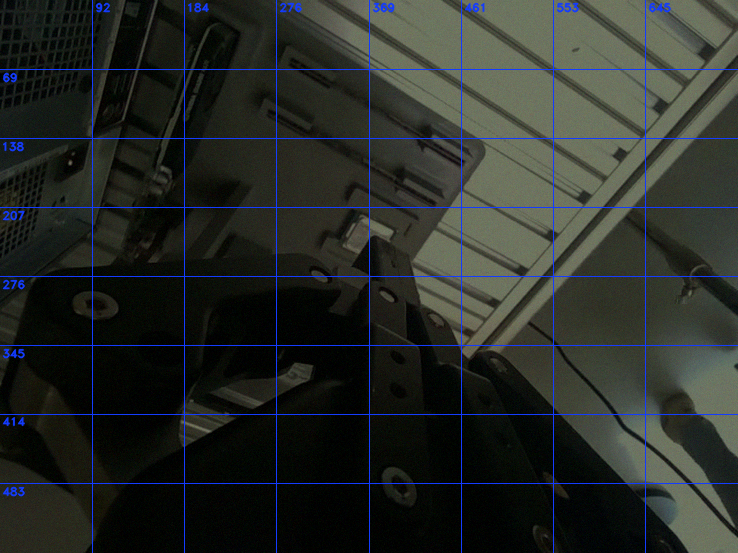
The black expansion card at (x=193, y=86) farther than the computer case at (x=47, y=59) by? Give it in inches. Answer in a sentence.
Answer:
The difference in camera distance, the black expansion card at (x=193, y=86) minus the computer case at (x=47, y=59), is 1.4 inches.
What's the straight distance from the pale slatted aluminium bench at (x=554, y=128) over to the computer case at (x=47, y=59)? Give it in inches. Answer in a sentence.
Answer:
The computer case at (x=47, y=59) lies at a distance from the pale slatted aluminium bench at (x=554, y=128) of about 12.4 inches.
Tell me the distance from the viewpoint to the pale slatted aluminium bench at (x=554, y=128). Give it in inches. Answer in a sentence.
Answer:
Relative to the camera, the pale slatted aluminium bench at (x=554, y=128) sits at a depth of 13.2 inches.
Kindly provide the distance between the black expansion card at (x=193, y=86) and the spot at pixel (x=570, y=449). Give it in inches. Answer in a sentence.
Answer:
The distance of the black expansion card at (x=193, y=86) from the spot at pixel (x=570, y=449) is about 9.9 inches.
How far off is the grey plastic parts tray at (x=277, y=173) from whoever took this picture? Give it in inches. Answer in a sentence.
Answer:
Relative to the camera, the grey plastic parts tray at (x=277, y=173) sits at a depth of 13.7 inches.
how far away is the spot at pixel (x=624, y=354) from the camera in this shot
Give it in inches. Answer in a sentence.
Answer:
Measured from the camera, the spot at pixel (x=624, y=354) is 52.2 inches away.
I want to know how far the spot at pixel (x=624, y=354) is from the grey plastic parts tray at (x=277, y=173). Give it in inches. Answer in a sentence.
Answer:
The actual distance between the spot at pixel (x=624, y=354) and the grey plastic parts tray at (x=277, y=173) is close to 51.8 inches.
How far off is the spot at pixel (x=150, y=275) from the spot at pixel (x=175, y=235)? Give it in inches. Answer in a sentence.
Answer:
The vector from the spot at pixel (x=175, y=235) to the spot at pixel (x=150, y=275) has a length of 11.7 inches.
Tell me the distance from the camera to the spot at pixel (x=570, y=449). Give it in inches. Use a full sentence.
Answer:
The camera's distance to the spot at pixel (x=570, y=449) comes out to 3.6 inches.
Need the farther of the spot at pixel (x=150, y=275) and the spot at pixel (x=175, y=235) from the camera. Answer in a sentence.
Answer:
Between the spot at pixel (x=150, y=275) and the spot at pixel (x=175, y=235), the object deeper in the scene is the spot at pixel (x=175, y=235).
